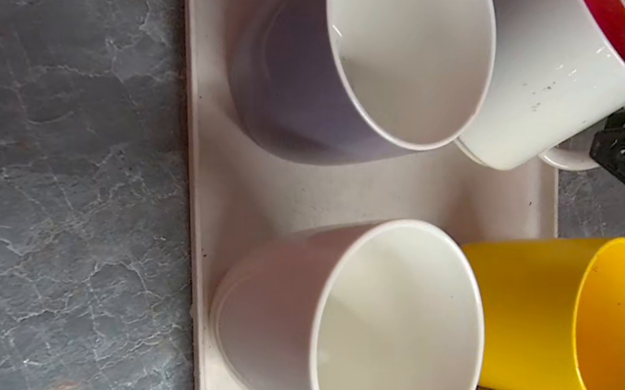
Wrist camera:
estimated depth of the point at (427,174) ... 34.3 cm.
estimated depth of the point at (140,233) ... 24.1 cm.
estimated depth of the point at (116,181) ... 23.7 cm.
estimated depth of the point at (424,303) ... 22.7 cm.
estimated depth of the point at (163,351) ... 24.2 cm.
estimated depth of the point at (520,42) ... 29.8 cm.
the point at (232,3) z distance from camera ... 27.5 cm.
the point at (424,303) to the point at (232,3) dist ... 15.9 cm.
